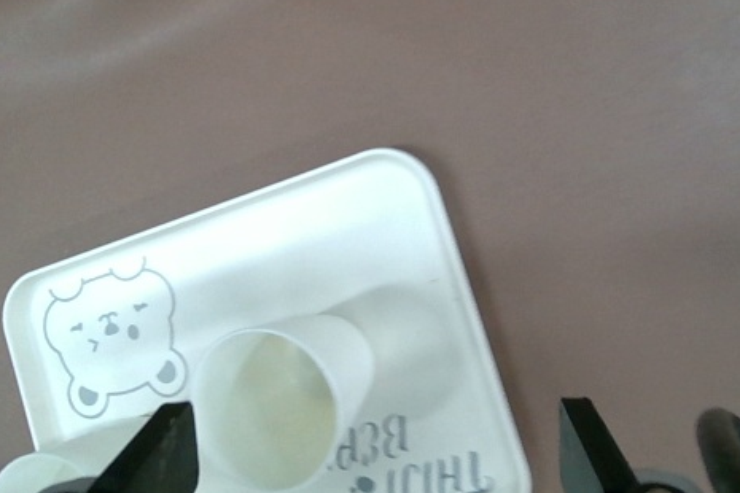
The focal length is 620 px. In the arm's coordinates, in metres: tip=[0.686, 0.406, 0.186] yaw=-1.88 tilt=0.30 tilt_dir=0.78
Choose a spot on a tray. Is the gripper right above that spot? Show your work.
Tray: at (107, 326)
Going straight down, the gripper lands at: (483, 299)
Gap right in the picture ≈ -0.246 m
Gap up in the picture ≈ -0.025 m
Picture right, in the arm's axes = (cos(yaw), sin(yaw)) = (cos(-1.88), sin(-1.88)) = (-0.304, -0.953)
Picture up, in the arm's axes = (-sin(yaw), cos(yaw)) = (0.953, -0.304)
Move = gap right × picture right + gap up × picture up = -0.246 × (-0.304, -0.953) + (-0.025) × (0.953, -0.304) = (0.051, 0.242) m
Target = tip + move = (0.686, 0.406) + (0.051, 0.242) = (0.737, 0.648) m
Distance to move = √(0.051² + 0.242²) = 0.247 m
Lined up (within 0.02 m)? 0.247 ≥ 0.02, so no
